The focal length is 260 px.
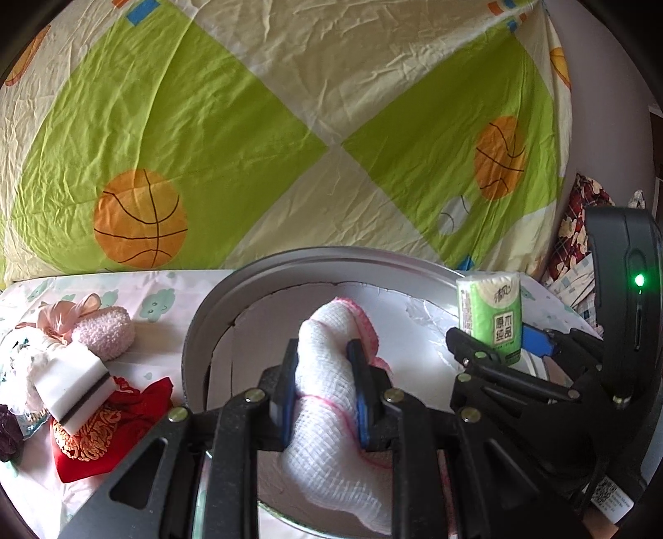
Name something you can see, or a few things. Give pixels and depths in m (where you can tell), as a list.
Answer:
- red pouch (103,431)
- white cloth (331,393): 0.084 m
- round tray (199,331)

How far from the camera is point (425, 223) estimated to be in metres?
0.367

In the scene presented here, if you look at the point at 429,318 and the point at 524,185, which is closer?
the point at 429,318

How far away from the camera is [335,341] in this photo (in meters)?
0.117

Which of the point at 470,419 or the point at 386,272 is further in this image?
the point at 386,272

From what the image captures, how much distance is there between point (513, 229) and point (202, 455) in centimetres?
56.1

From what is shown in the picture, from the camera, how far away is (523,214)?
37.7 cm

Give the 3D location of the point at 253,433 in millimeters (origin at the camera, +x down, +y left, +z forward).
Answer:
(46, 22, 66)

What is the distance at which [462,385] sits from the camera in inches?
3.84

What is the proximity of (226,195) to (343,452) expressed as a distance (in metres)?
0.289

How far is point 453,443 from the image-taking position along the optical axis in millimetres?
62

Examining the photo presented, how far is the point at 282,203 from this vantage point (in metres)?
0.308

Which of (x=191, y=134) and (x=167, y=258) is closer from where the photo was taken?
(x=191, y=134)

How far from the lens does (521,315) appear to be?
0.142 meters

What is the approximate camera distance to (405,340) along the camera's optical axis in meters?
0.244

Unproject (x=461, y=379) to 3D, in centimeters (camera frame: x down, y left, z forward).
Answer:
(4.6, -6.5, 10.2)

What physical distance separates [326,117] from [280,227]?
155mm

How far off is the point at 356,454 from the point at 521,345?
154 mm
